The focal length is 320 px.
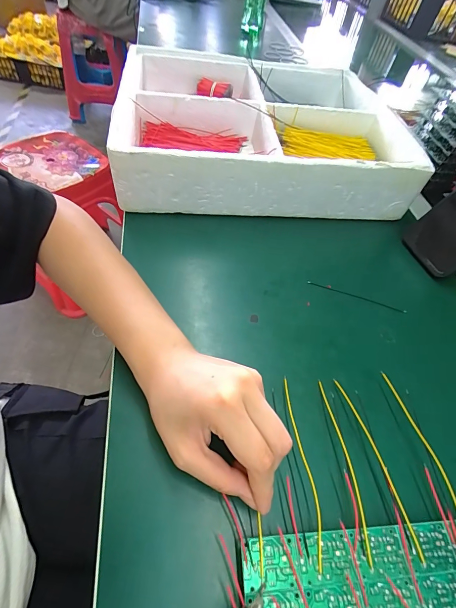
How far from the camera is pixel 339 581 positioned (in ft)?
0.625

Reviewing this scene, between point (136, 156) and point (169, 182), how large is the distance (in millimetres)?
43

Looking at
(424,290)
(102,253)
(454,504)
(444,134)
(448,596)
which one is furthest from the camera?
(444,134)

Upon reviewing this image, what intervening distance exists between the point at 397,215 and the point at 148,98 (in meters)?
0.376

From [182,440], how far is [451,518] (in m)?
0.193

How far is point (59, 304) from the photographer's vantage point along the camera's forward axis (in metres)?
1.153

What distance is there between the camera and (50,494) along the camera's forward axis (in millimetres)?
320

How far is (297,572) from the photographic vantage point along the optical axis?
19.1cm

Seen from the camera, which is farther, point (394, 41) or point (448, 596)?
point (394, 41)

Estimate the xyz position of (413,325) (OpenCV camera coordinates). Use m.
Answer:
(0.196, 0.023, 0.335)

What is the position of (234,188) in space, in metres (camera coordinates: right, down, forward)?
(0.007, -0.136, 0.373)

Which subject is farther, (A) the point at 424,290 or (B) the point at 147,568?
(A) the point at 424,290

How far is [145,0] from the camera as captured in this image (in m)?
1.237

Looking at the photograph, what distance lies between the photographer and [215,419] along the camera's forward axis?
184 mm

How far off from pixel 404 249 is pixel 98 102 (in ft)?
6.995

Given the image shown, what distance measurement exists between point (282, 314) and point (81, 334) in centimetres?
98.7

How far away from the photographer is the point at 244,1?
111.0 centimetres

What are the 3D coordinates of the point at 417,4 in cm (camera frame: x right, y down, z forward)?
(64.2, -101.6, 107.5)

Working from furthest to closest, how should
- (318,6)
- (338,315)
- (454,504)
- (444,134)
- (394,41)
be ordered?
1. (318,6)
2. (394,41)
3. (444,134)
4. (338,315)
5. (454,504)

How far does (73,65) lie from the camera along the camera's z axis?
2.011m

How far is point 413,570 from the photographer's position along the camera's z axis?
198 millimetres

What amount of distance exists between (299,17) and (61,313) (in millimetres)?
1638

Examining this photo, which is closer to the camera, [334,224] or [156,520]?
[156,520]
